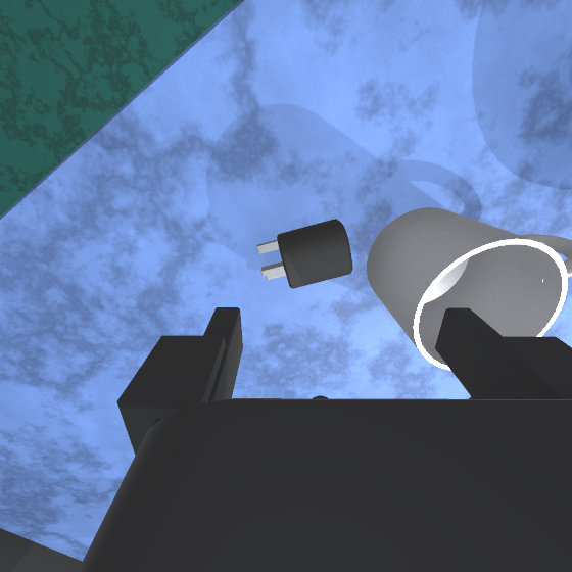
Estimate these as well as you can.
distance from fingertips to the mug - 15.6 cm
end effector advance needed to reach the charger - 6.9 cm
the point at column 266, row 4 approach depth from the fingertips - 10.1 cm
